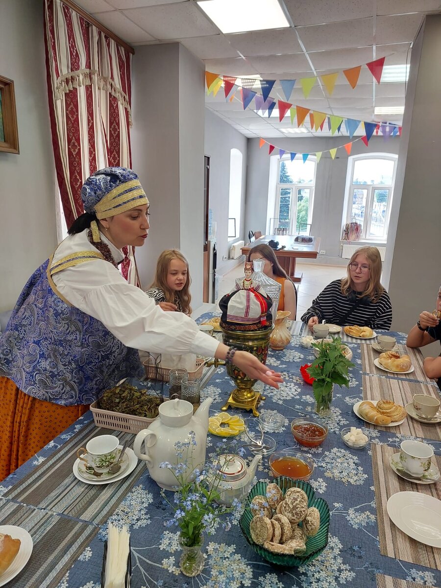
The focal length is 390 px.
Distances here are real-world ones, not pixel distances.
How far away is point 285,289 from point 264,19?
6.88 ft

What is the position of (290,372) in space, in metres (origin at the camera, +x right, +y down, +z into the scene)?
(0.30, 0.34, 1.69)

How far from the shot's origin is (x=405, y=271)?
3.40 metres

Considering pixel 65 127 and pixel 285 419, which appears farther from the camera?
pixel 65 127

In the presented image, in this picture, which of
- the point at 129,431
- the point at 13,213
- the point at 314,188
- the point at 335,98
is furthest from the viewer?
the point at 314,188

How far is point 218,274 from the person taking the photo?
786cm

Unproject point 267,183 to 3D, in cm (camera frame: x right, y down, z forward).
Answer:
(112, -263, 934)

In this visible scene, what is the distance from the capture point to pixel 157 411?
1186 mm

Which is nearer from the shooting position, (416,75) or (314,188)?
(416,75)

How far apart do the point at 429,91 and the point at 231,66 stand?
2012 mm

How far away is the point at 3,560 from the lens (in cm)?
73

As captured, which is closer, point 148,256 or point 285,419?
point 285,419

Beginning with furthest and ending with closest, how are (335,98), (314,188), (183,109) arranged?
1. (314,188)
2. (335,98)
3. (183,109)

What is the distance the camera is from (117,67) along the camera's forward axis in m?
3.37

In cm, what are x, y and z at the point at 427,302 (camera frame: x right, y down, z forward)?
(178, 7, 337)

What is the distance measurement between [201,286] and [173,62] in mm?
2316

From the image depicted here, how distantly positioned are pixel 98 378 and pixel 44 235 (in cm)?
178

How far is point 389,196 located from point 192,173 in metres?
6.18

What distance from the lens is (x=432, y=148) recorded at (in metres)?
3.15

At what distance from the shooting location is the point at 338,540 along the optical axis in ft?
2.81

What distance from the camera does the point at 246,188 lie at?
955cm

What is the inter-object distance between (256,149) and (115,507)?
9.24 metres

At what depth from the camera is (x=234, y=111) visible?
6.36 m
